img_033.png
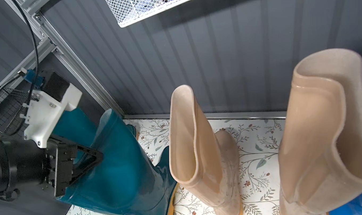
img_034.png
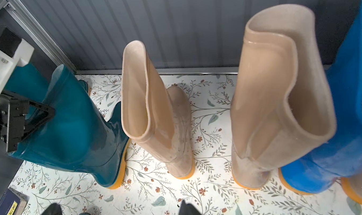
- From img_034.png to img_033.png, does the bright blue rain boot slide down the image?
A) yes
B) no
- A
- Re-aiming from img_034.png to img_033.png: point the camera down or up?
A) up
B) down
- A
